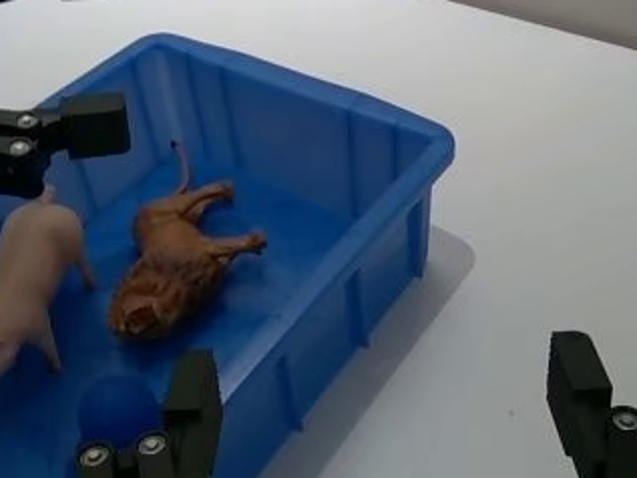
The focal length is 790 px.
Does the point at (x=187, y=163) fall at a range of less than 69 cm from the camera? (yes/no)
Yes
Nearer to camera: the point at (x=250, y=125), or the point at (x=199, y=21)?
The point at (x=250, y=125)
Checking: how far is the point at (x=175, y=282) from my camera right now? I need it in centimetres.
34.5 cm
